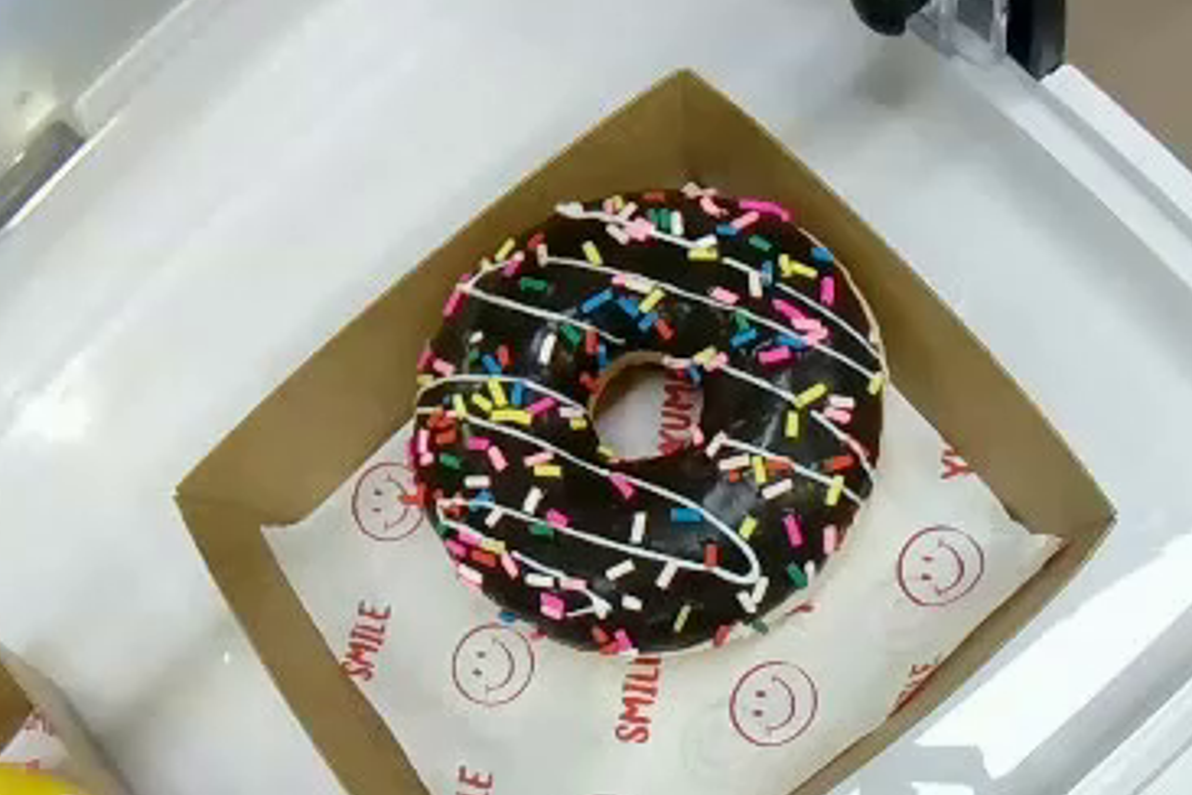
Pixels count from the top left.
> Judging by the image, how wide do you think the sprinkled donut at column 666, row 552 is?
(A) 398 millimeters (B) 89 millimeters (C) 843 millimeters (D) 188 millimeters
B
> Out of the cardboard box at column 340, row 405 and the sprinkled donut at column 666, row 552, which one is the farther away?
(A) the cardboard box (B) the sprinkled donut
A
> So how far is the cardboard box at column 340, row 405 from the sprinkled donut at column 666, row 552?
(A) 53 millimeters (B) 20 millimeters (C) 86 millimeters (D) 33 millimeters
C
